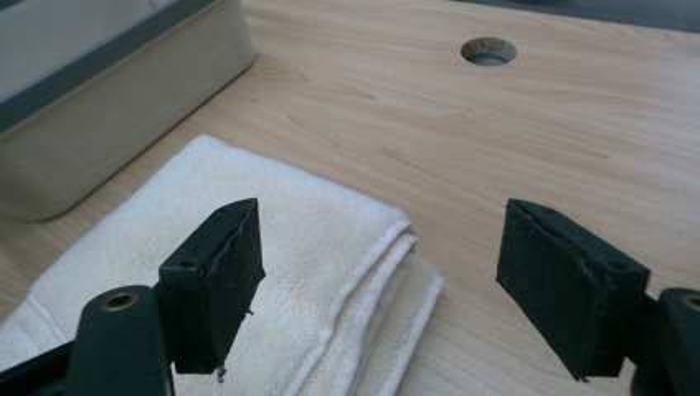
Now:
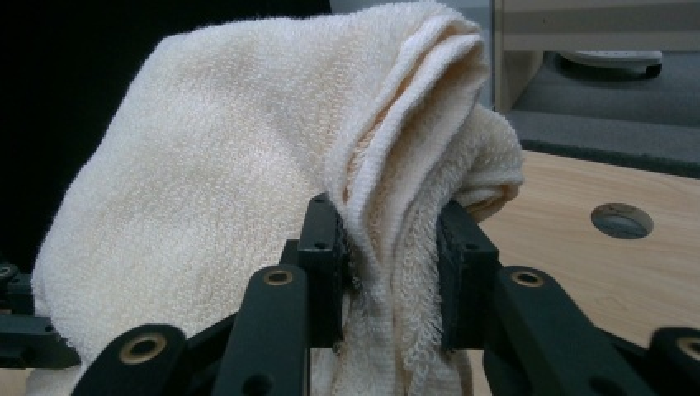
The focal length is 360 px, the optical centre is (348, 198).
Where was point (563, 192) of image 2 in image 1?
[439, 29]
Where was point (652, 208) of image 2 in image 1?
[519, 40]
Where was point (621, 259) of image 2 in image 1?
[480, 83]
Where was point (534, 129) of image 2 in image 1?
hidden
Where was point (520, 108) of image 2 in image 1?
hidden
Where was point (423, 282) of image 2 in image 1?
out of view
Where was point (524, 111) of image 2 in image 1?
hidden
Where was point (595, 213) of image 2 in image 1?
[465, 47]
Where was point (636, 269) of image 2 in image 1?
[491, 90]
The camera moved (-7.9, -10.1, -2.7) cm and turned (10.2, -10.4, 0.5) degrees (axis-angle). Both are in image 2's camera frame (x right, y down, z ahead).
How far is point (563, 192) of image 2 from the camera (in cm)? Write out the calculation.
Same point in image 1: (439, 29)
Lens distortion: small
With the camera's turn undone = (439, 29) rotated by (-10.2, 10.4, -0.5) degrees = (503, 93)
Disparity in y = 93 - 192 = -99 px
Pixels from centre = 93 - 198 = -105 px
Depth = (focal length * move down - pixels from centre * move ahead) / disparity = (360 * (-10.1) - (-105) * (-2.7)) / (-99) = (-3636 - 283.5) / (-99) = -3919.5 / (-99) = 39.6 cm
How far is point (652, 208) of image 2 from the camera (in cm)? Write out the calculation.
Same point in image 1: (519, 40)
Lens distortion: small
With the camera's turn undone = (519, 40) rotated by (-10.2, 10.4, -0.5) degrees = (592, 97)
Disparity in y = 97 - 208 = -111 px
Pixels from centre = 97 - 198 = -101 px
Depth = (focal length * move down - pixels from centre * move ahead) / disparity = (360 * (-10.1) - (-101) * (-2.7)) / (-111) = (-3636 - 272.7) / (-111) = -3908.7 / (-111) = 35.2 cm
